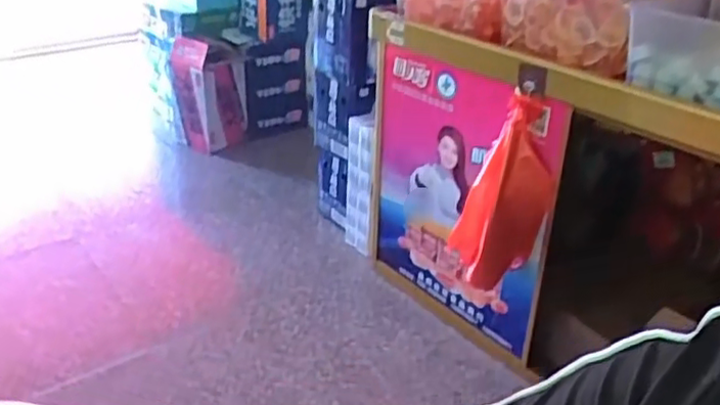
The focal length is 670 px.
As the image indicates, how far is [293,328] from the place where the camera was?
173.9cm

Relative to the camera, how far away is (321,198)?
2.382m

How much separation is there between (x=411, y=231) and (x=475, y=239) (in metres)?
0.463

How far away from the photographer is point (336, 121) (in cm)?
208.5

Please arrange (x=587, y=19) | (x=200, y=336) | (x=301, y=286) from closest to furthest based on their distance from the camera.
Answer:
(x=587, y=19) < (x=200, y=336) < (x=301, y=286)

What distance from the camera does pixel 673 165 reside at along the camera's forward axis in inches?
77.11

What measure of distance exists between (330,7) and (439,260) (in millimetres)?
798

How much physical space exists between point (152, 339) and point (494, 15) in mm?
1176

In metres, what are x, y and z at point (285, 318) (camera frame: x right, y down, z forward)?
(-0.196, 0.306, 1.778)

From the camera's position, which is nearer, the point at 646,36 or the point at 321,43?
the point at 646,36

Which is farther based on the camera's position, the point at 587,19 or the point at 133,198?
the point at 133,198

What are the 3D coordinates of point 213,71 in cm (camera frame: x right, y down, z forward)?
(-62.6, -56.1, 287.7)

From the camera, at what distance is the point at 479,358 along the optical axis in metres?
1.752

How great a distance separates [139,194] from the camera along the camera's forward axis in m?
2.659

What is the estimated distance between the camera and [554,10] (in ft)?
4.651

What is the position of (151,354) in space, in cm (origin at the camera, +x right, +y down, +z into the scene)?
(-50.9, 37.1, 164.7)

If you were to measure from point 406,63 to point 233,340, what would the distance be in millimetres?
843

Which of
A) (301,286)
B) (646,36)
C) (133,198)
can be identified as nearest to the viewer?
(646,36)

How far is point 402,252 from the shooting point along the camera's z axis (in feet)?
6.393

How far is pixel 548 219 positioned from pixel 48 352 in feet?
4.037

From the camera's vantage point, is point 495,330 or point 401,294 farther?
point 401,294

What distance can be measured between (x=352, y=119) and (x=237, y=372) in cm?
83.5

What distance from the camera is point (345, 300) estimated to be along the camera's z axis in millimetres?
1908
